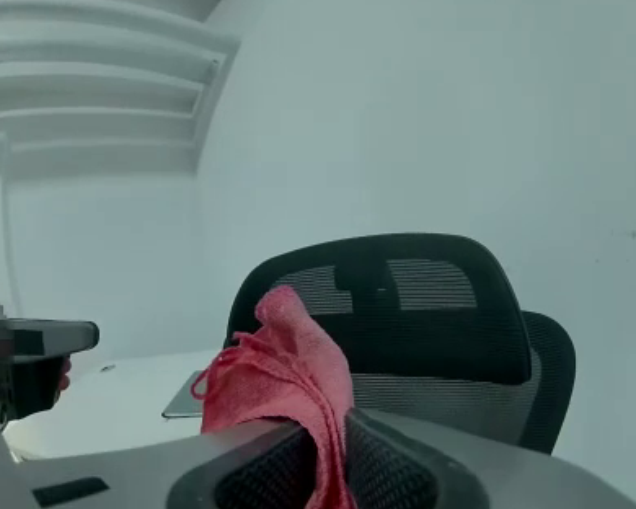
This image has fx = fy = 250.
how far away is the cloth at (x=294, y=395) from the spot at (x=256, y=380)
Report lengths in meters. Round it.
0.02
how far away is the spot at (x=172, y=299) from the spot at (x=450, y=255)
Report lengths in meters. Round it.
1.28
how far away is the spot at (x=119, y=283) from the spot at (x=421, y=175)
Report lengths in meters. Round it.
1.26
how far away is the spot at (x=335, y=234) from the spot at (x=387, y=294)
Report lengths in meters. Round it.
0.43
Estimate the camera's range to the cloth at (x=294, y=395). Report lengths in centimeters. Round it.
10
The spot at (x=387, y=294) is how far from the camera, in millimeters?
273
